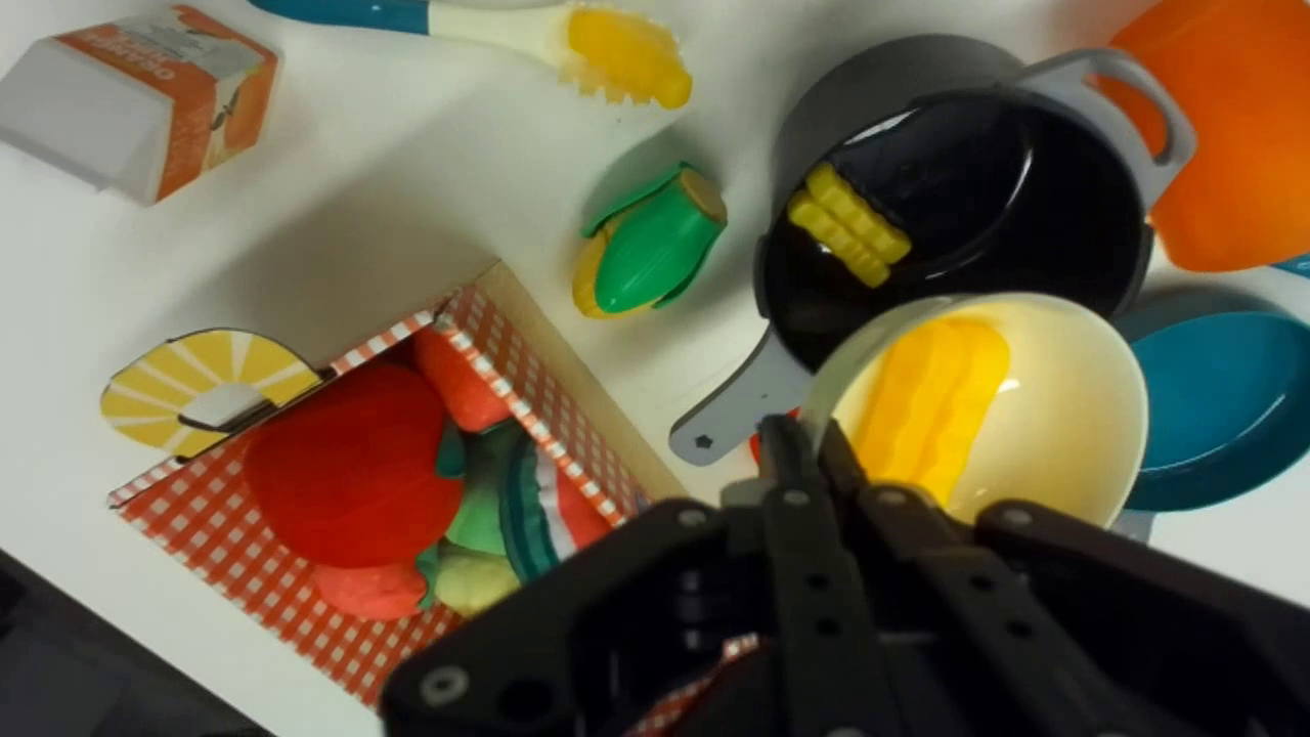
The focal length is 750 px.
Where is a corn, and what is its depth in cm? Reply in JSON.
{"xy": [655, 246], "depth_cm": 29.0}
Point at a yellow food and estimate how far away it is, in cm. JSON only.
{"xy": [931, 399], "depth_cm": 18.2}
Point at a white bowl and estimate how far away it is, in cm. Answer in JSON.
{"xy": [1074, 430], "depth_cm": 18.1}
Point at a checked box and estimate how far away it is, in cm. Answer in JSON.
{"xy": [224, 553], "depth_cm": 33.5}
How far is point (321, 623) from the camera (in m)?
0.365
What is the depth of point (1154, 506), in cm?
38.7
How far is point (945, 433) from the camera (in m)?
0.183
